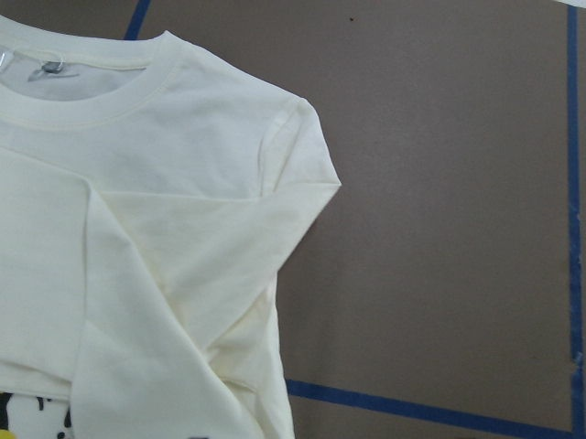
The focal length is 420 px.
**Question:** Quick check: how far is point (x=495, y=61) from point (x=94, y=295), in cm? Use a full sentence.
**Answer:** The straight-line distance between point (x=495, y=61) and point (x=94, y=295) is 39.7cm.

**Question:** Farther one, point (x=495, y=61) or point (x=35, y=230)? Use a full sentence.
**Answer:** Of point (x=495, y=61) and point (x=35, y=230), the more remote from the camera is point (x=495, y=61).

**Question:** Estimate how far from the lens point (x=94, y=295) is. Measure in cm. Use a full sentence.
**Answer:** Measured from the camera, point (x=94, y=295) is 29.6cm away.

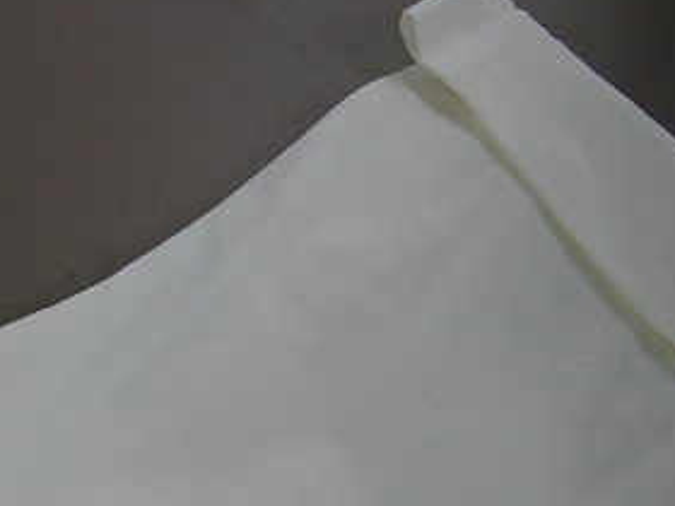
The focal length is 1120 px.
**Question:** Quick check: how far is point (x=194, y=459) from point (x=468, y=25), in cm? Use a full sentence.
**Answer:** The straight-line distance between point (x=194, y=459) and point (x=468, y=25) is 17.0cm.

**Question:** Farther one, point (x=194, y=459) or point (x=531, y=268)? Use a full sentence.
**Answer:** Of point (x=194, y=459) and point (x=531, y=268), the more remote from the camera is point (x=531, y=268).

**Question:** Estimate how far from the lens point (x=162, y=442) is. Measure in cm. Use a full sentence.
**Answer:** Measured from the camera, point (x=162, y=442) is 26.8cm away.

